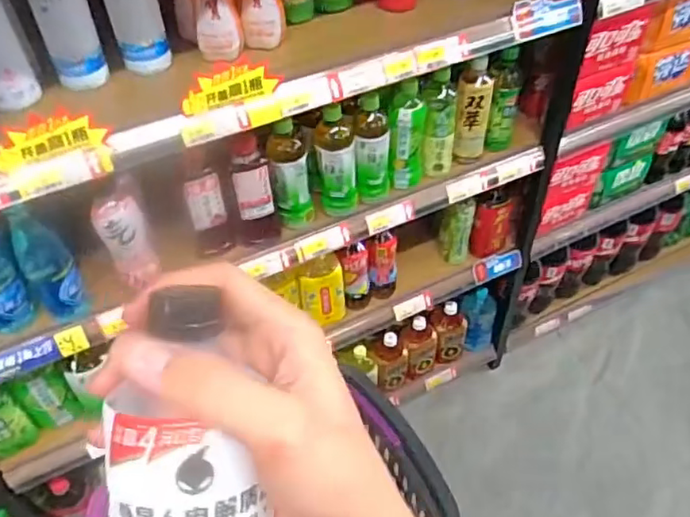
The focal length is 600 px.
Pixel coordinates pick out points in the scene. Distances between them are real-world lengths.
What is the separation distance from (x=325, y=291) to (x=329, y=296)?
0.02m

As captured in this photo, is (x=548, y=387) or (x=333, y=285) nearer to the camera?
(x=333, y=285)

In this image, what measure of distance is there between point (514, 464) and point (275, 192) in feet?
3.30

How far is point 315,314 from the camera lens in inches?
48.79

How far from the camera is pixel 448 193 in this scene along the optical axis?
1.14 meters

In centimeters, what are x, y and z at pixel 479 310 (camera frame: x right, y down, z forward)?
(35.5, 13.7, 156.8)

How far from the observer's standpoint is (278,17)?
86.9 centimetres

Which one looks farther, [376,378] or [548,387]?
[548,387]

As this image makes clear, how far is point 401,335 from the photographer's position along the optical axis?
1508 millimetres

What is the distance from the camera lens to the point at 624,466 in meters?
1.54

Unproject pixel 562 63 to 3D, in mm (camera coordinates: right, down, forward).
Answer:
(404, -362, 1106)

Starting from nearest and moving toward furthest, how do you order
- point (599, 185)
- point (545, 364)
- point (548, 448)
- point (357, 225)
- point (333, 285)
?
point (357, 225) → point (333, 285) → point (599, 185) → point (548, 448) → point (545, 364)

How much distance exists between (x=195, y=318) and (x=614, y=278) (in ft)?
6.12

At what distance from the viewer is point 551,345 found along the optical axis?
6.394 ft

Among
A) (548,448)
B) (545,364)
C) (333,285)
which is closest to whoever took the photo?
(333,285)

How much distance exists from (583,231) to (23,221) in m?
1.32

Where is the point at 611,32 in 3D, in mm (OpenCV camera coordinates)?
(490, -415, 1094)

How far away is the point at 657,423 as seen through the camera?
1.62 m

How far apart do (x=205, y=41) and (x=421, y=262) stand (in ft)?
2.43

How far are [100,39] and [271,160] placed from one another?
0.29 meters

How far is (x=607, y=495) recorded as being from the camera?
61.19 inches

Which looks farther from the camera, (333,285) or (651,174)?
(651,174)

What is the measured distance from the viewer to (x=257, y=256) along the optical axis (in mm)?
1023
